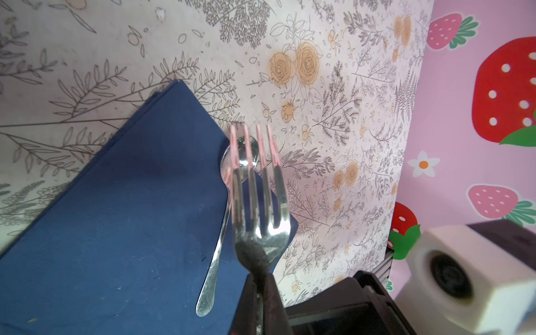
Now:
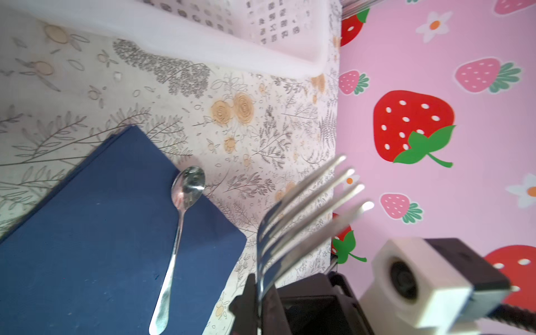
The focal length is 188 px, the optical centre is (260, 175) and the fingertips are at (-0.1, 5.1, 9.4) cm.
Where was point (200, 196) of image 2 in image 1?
[251, 173]
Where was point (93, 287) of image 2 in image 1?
[140, 264]
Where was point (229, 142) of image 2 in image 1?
[287, 108]
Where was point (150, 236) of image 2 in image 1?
[196, 215]
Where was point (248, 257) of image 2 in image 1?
[298, 244]
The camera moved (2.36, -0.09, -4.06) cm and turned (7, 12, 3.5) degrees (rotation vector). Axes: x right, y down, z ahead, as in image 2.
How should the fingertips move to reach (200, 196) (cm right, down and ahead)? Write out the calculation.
Same point in image 1: (251, 173)
Lens distortion: small
Without the rotation = (251, 173) rotated by (-7, -12, -3.5) degrees = (211, 198)
Disparity in x = 211 - 200 = 11 px
Pixels from centre = 211 - 260 = -49 px
Depth = (focal length * move right - pixels from centre * move ahead) / disparity = (188 * 2.36 - (-49) * (-4.06)) / 11 = (443.68 - 198.94) / 11 = 244.74 / 11 = 22.2 cm
Right of the camera: about -7.1 cm
Down from the camera: about 2.3 cm
From the fingertips = (right, down, depth) - fingertips = (-7.1, 2.3, 22.2) - (-0.1, 5.1, 9.4) = (-7.0, -2.8, 12.8) cm
Between the fingers? no
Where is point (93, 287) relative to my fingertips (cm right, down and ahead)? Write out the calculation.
Same point in image 1: (140, 264)
Lens distortion: small
Without the rotation = (140, 264) rotated by (-7, -12, -3.5) degrees = (70, 326)
Disparity in y = 326 - 287 = 39 px
Pixels from centre = 326 - 175 = 151 px
Depth = (focal length * move down - pixels from centre * move ahead) / disparity = (188 * (-0.09) - 151 * (-4.06)) / 39 = (-16.92 - (-613.06)) / 39 = 596.14 / 39 = 15.3 cm
Right of the camera: about -13.6 cm
Down from the camera: about 8.5 cm
From the fingertips = (right, down, depth) - fingertips = (-13.6, 8.5, 15.3) - (-0.1, 5.1, 9.4) = (-13.5, 3.4, 5.9) cm
Between the fingers? no
